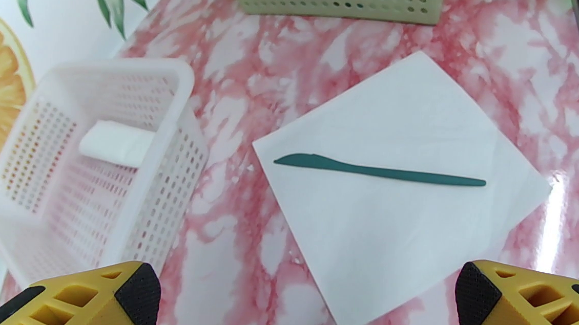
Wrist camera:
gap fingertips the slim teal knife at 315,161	0.219 meters
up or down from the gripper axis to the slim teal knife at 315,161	down
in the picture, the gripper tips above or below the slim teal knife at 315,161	below
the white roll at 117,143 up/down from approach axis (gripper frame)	down by 0.114 meters
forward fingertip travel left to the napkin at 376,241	0.118 meters
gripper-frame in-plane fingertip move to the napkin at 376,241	right by 0.066 meters, then down by 0.120 meters
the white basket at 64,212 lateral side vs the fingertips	left
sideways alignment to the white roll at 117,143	left by 0.210 meters
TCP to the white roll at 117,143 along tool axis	0.262 meters
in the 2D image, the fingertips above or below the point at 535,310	above
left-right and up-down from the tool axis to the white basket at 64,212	left by 0.317 meters, then down by 0.203 meters
